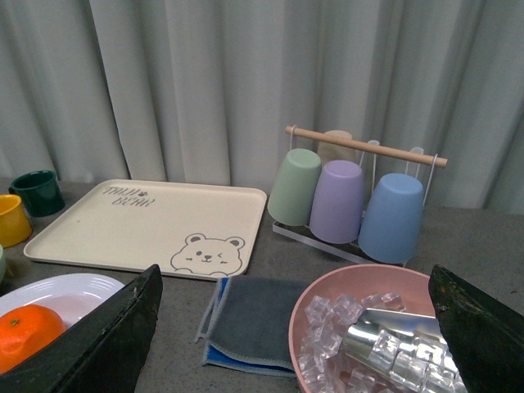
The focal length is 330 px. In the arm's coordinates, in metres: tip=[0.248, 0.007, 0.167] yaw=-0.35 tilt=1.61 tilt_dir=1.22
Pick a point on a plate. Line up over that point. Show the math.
Plate: pixel (74, 295)
Spot straight below the gripper: below the image
Gap right in the image ≈ -0.273 m
Gap up in the image ≈ 0.251 m
Image right, in the arm's axes = (cos(yaw), sin(yaw)) = (cos(-0.35), sin(-0.35)) = (0.939, -0.343)
Image up, in the arm's axes = (-sin(yaw), cos(yaw)) = (0.343, 0.939)
Move = gap right × image right + gap up × image up = -0.273 × (0.939, -0.343) + 0.251 × (0.343, 0.939) = (-0.170, 0.329) m
New position = tip + move = (0.248, 0.007) + (-0.170, 0.329) = (0.078, 0.336) m
Length of the move = √((-0.170)² + 0.329²) = 0.370 m
Already lined up (within 0.02 m)? 0.370 ≥ 0.02, so no
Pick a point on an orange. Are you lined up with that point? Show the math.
Orange: pixel (29, 327)
Spot straight below the gripper: below the image
Gap right in the image ≈ -0.269 m
Gap up in the image ≈ 0.169 m
Image right, in the arm's axes = (cos(yaw), sin(yaw)) = (cos(-0.35), sin(-0.35)) = (0.939, -0.343)
Image up, in the arm's axes = (-sin(yaw), cos(yaw)) = (0.343, 0.939)
Move = gap right × image right + gap up × image up = -0.269 × (0.939, -0.343) + 0.169 × (0.343, 0.939) = (-0.195, 0.251) m
New position = tip + move = (0.248, 0.007) + (-0.195, 0.251) = (0.053, 0.258) m
Length of the move = √((-0.195)² + 0.251²) = 0.318 m
Lined up (within 0.02 m)? 0.318 ≥ 0.02, so no
